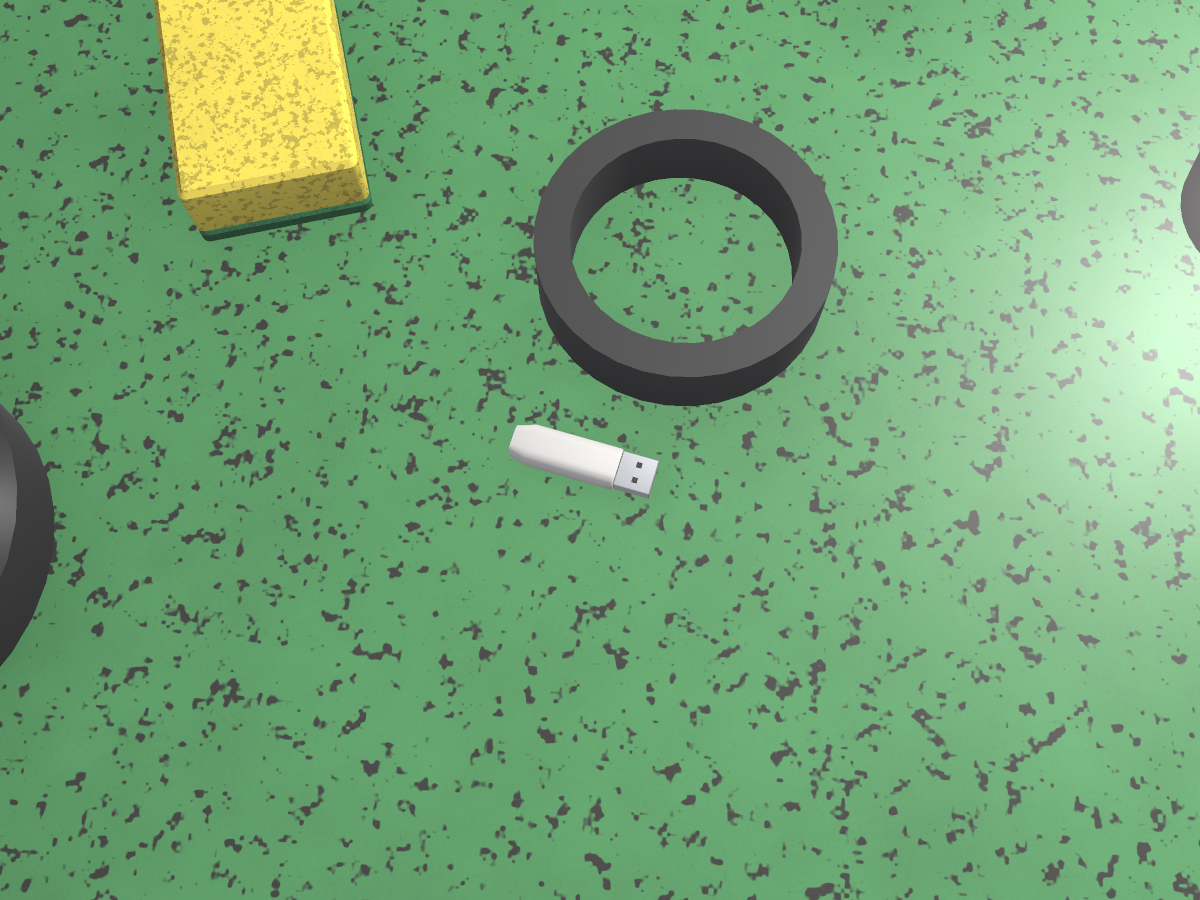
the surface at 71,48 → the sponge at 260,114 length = 0.102 metres
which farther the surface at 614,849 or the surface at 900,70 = the surface at 900,70
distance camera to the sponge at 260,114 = 0.423 metres
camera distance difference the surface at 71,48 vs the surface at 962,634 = 0.079 metres
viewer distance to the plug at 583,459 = 0.403 metres
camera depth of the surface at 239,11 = 0.438 metres
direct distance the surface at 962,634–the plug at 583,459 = 0.130 metres
